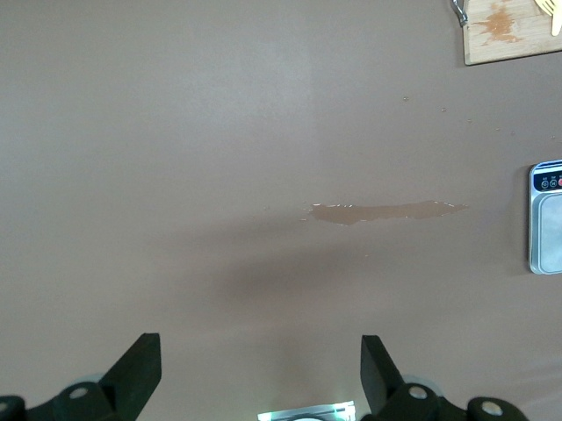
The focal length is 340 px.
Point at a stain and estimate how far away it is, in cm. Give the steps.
Position in the image: (338, 214)
Edge pixels: (312, 215), (459, 210)
Apparent size = sqrt((459 - 312)**2 + (215 - 210)**2) = 147 px
True size ~ 26.4 cm
Distance = focal length * true size / apparent size = 340 * 26.4 / 147 = 61.1 cm
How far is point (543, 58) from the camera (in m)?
0.554
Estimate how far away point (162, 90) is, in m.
0.547
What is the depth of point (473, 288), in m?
0.634
